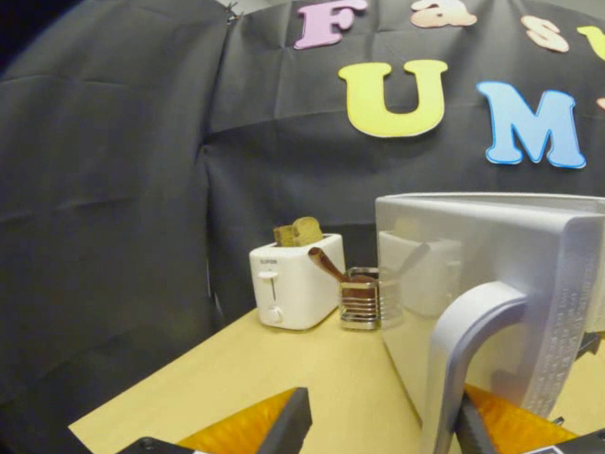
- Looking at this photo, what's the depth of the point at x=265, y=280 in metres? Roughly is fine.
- Roughly 0.54 m
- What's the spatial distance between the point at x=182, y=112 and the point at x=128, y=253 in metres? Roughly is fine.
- Roughly 0.53 m
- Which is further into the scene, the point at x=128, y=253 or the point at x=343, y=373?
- The point at x=128, y=253
